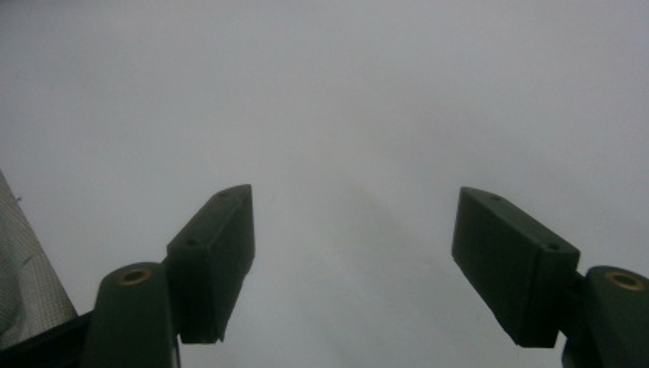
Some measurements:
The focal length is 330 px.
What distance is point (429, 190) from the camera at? It's 213 mm away.
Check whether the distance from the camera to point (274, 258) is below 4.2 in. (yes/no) No
